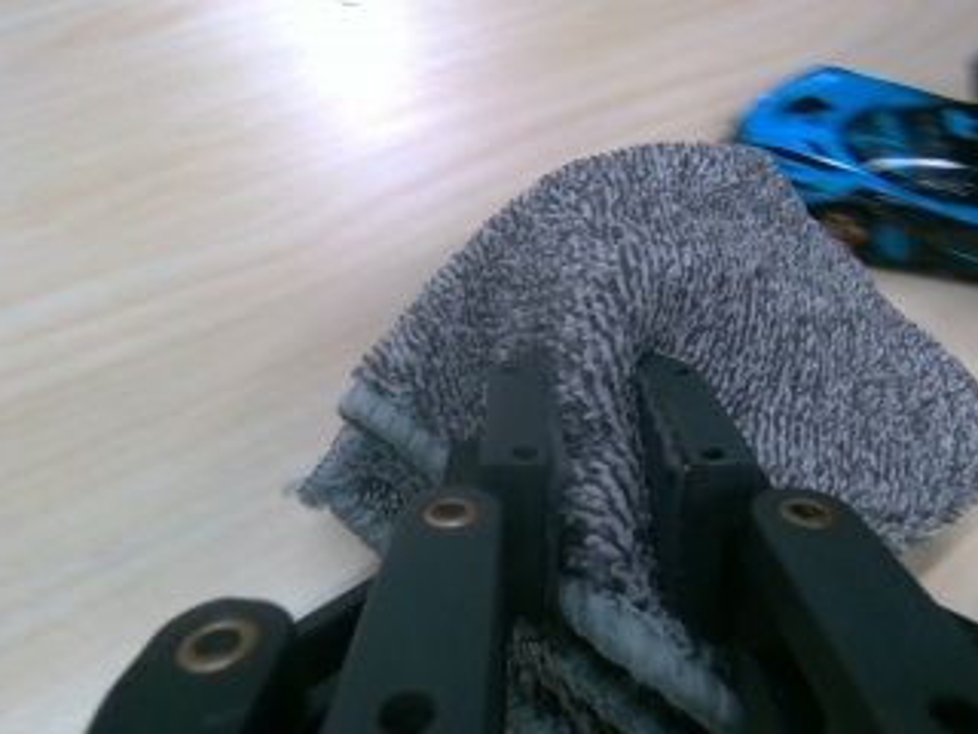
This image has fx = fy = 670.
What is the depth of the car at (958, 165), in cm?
21.2
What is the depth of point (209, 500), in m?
0.154
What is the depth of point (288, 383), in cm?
17.2
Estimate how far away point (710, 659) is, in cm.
7.5
